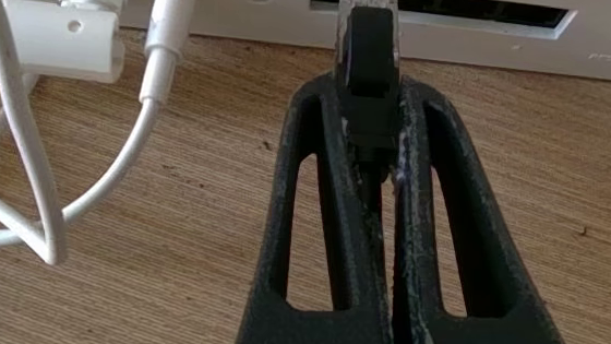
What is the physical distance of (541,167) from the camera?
0.154m

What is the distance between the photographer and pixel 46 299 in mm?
136

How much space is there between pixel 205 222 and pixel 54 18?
49 mm

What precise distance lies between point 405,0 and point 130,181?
6.7 cm

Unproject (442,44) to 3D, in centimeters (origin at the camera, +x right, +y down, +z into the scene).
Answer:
(3.0, -2.8, 15.2)

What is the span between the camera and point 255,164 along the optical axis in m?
0.150

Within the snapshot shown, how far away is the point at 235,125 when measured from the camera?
0.152 m

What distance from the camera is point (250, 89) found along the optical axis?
156mm

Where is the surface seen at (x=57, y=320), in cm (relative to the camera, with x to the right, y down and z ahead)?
(-4.6, 2.8, 13.5)

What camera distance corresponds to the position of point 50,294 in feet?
0.449

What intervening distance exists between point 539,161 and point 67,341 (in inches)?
4.06

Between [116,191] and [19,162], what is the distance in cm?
2.1

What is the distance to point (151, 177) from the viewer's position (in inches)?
5.77

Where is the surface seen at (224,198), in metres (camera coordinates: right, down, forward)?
(-0.017, 0.005, 0.146)

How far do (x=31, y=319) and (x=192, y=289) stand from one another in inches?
1.19

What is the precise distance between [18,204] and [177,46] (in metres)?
0.047

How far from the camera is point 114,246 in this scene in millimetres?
141

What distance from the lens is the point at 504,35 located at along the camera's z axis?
5.76 inches
